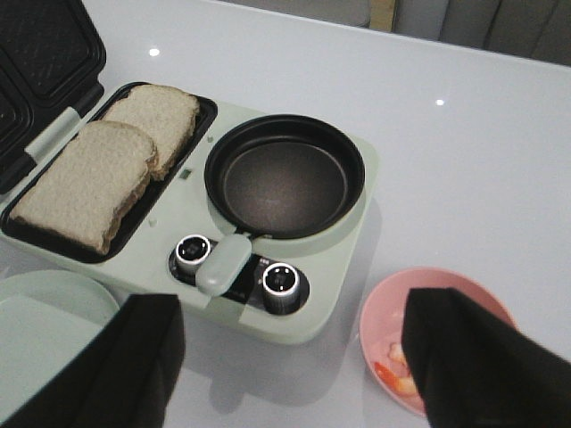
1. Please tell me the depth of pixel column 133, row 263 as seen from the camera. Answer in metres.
0.408 metres.
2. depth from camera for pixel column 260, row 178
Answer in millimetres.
471 millimetres.
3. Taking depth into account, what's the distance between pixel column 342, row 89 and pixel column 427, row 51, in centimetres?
17.0 centimetres.
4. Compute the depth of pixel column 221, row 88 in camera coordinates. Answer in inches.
25.7 inches.
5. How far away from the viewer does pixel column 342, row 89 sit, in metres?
0.650 metres.
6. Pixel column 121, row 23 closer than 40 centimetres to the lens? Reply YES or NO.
NO.
